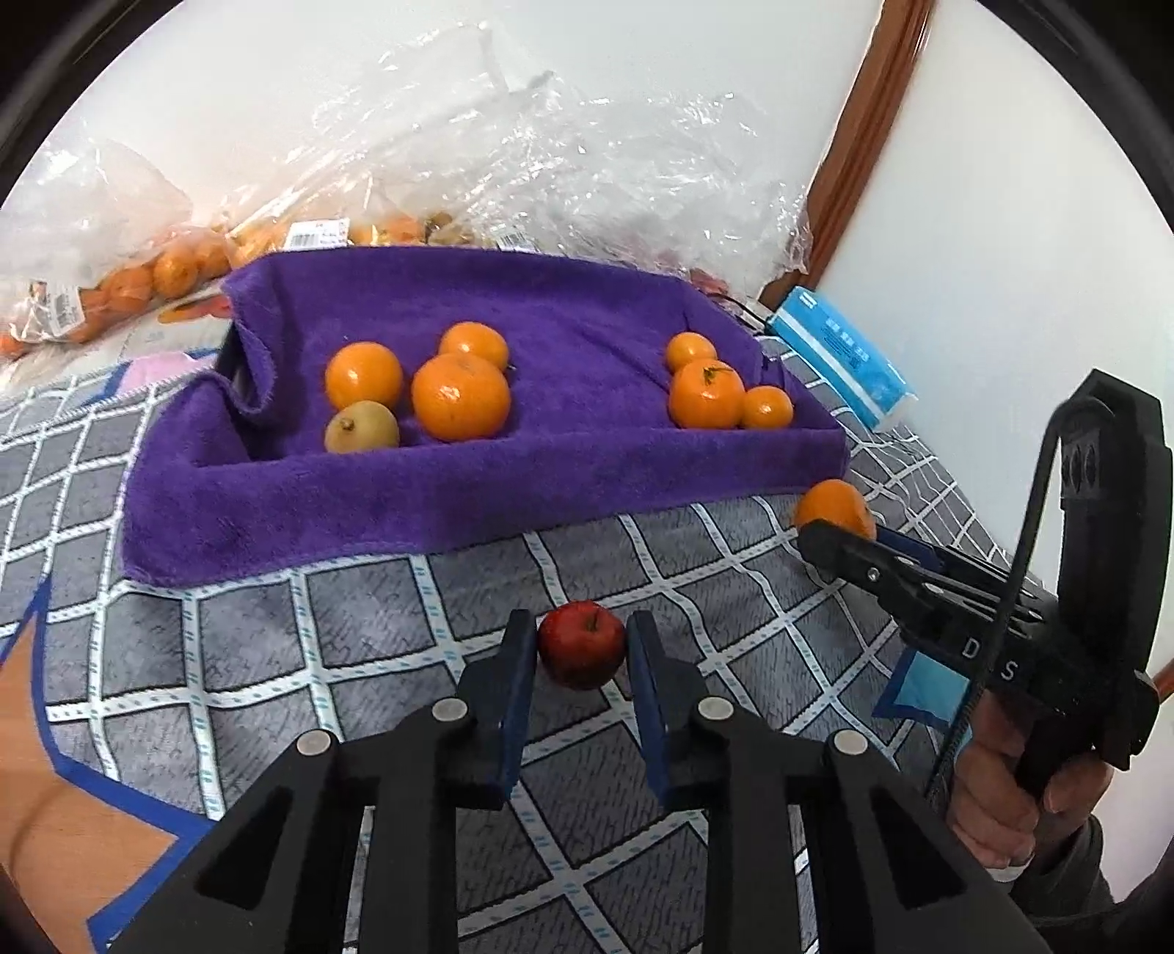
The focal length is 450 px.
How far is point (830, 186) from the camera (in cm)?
46.3
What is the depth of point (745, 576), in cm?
18.2
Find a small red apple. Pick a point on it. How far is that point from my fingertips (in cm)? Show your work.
Where the fingertips would meet: at (578, 628), depth ≈ 13.1 cm
Small red apple: at (582, 643), depth ≈ 10.8 cm
Forward = object depth - fingertip depth = 10.8 - 13.1 = -2.3 cm
Right of the fingertips ≈ 0.1 cm
Down from the fingertips ≈ -0.2 cm
Distance = √(forward² + right² + down²) = √((-2.3)² + 0.1² + (-0.2)²) = 2.3 cm
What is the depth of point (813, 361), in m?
0.379
